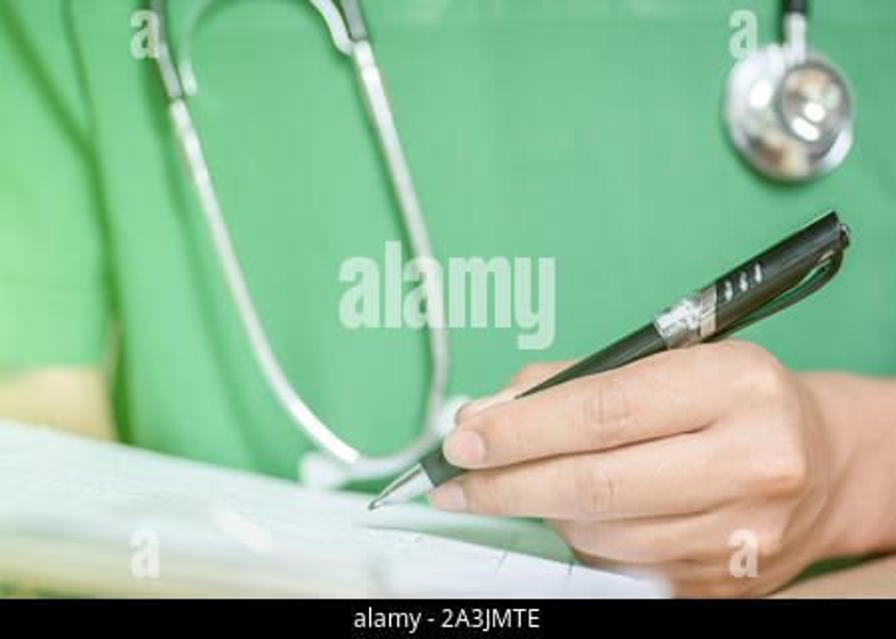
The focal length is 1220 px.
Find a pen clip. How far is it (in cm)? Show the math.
Pixel: (787, 296)
Edges: (705, 340), (841, 262)
Size in pixels = sqrt((841 - 705)^2 + (340 - 262)^2) = 157 px
Actual size ≈ 3.8 cm
Depth = focal length * actual size / size in pixels = 1220 * 3.8 / 157 = 29.5 cm
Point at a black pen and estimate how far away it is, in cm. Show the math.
Pixel: (689, 324)
Edges: (370, 504), (849, 232)
Size in pixels = sqrt((849 - 370)^2 + (504 - 232)^2) = 551 px
Actual size ≈ 13.1 cm
Depth = focal length * actual size / size in pixels = 1220 * 13.1 / 551 = 29.0 cm
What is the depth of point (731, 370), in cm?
28.1
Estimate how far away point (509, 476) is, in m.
0.290
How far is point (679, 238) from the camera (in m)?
0.369
